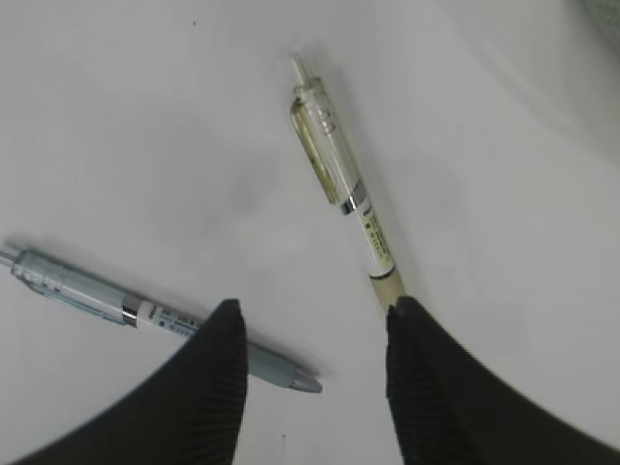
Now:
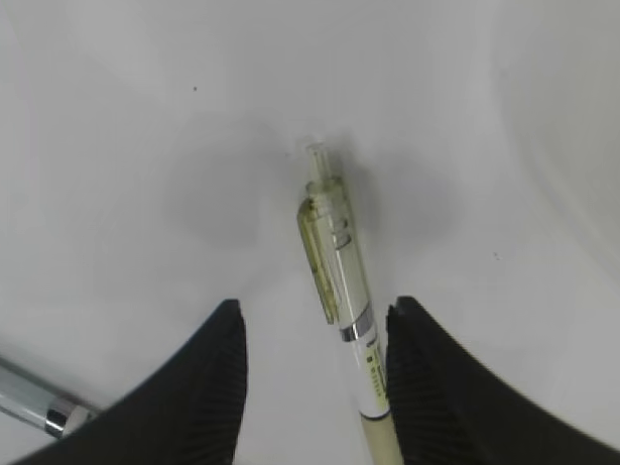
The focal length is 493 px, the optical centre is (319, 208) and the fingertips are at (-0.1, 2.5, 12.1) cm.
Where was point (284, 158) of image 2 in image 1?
[272, 69]
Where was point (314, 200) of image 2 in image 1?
[300, 97]
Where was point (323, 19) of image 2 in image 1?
out of view
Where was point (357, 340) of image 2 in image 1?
[355, 210]
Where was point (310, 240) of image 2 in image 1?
[305, 135]
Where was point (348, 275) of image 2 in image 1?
[338, 156]
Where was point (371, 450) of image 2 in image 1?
[381, 302]
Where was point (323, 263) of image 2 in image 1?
[319, 155]
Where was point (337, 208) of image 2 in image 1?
[319, 102]
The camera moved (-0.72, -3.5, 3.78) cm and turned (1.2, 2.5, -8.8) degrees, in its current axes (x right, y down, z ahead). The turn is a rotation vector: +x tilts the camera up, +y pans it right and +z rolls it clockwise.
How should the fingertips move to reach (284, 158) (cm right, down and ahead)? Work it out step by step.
Match in image 1: (272, 69)
Lens distortion: small
Corrected for the turn = (272, 69) rotated by (-1.2, -2.5, 8.8) degrees = (272, 72)
Shift in y = 72 - 158 = -86 px
Pixels from centre = 72 - 208 = -136 px
Depth = (focal length * move down - pixels from centre * move ahead) / shift = (493 * (-3.5) - (-136) * 3.78) / (-86) = (-1725.5 - (-514.08)) / (-86) = -1211.42 / (-86) = 14.1 cm
Right of the camera = (x - centre x) * depth / focal length = (284 - 319) * 14.1 / 493 = -1.0 cm
Down from the camera = (y - centre y) * depth / focal length = (158 - 208) * 14.1 / 493 = -1.4 cm
Offset = (right, down, depth) - fingertips = (-1.0, -1.4, 14.1) - (-0.1, 2.5, 12.1) = (-0.9, -3.9, 2.0) cm
Between the fingers? no
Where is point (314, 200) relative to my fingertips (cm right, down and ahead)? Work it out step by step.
Match in image 1: (300, 97)
Lens distortion: small
Corrected for the turn = (300, 97) rotated by (-1.2, -2.5, 8.8) degrees = (295, 104)
Shift in y = 104 - 200 = -96 px
Pixels from centre = 104 - 208 = -104 px
Depth = (focal length * move down - pixels from centre * move ahead) / shift = (493 * (-3.5) - (-104) * 3.78) / (-96) = (-1725.5 - (-393.12)) / (-96) = -1332.38 / (-96) = 13.9 cm
Right of the camera = (x - centre x) * depth / focal length = (314 - 319) * 13.9 / 493 = -0.1 cm
Down from the camera = (y - centre y) * depth / focal length = (200 - 208) * 13.9 / 493 = -0.2 cm
Offset = (right, down, depth) - fingertips = (-0.1, -0.2, 13.9) - (-0.1, 2.5, 12.1) = (0.0, -2.7, 1.8) cm
Between the fingers? no
